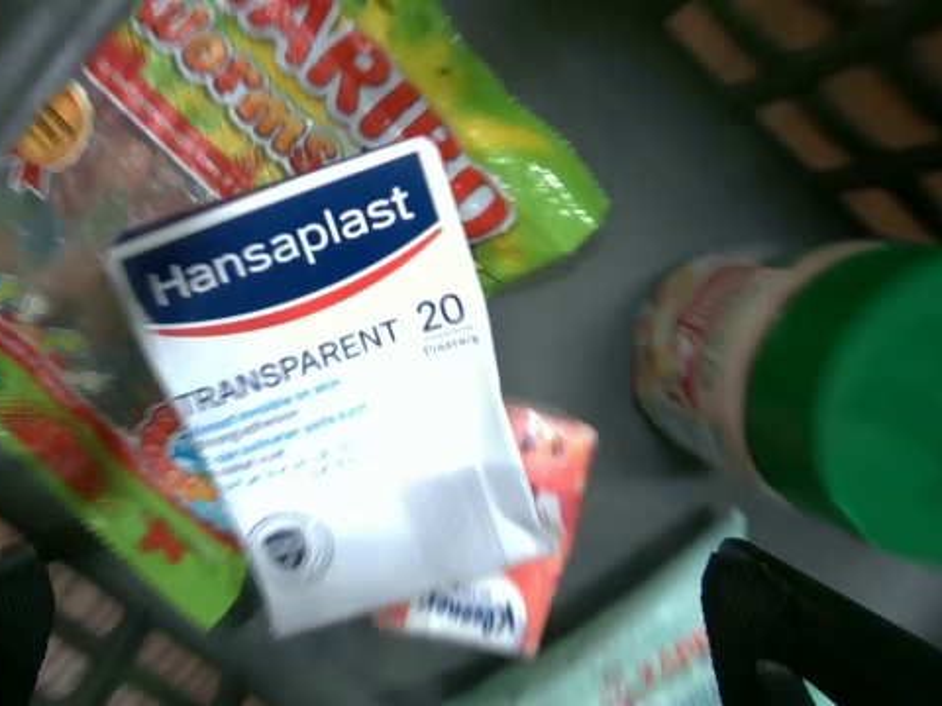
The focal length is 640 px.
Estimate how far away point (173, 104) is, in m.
0.162
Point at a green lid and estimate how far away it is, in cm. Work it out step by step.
Location: (878, 381)
Endpoints: (876, 252), (876, 544)
Size in pixels = 544 − 252 = 292 px
True size ≈ 6.0 cm
Distance from the camera = focal length × true size ÷ size in pixels = 640 × 6.0 ÷ 292 = 13.2 cm
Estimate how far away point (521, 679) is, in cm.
19.8
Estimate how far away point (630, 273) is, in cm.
20.2
